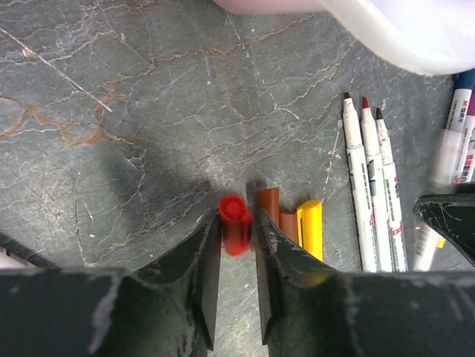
how much further forward from fingertips to the white pen at (355,150)

41 millimetres

By how much, and which way, is the red pen cap at (234,215) off to the side of the gripper?

left by 1 millimetre

How far in front of the end effector tip, along its axis, is the yellow cap at (309,212)?

8 millimetres

How far does the TCP still need to travel forward to reach the level of the blue cap at (461,85)?

97 millimetres

so is the yellow cap at (309,212) left of the tool tip or what

no

Which direction and how far sideways to align the fingertips with the blue cap at (461,85)?

right by 157 millimetres

left or right to line up w/ the white pen at (355,150)?

right

